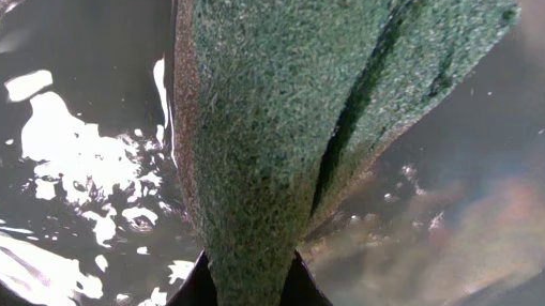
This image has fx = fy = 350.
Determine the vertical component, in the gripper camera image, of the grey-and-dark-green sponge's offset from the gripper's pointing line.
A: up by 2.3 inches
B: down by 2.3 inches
A
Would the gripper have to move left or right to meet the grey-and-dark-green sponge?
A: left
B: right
B
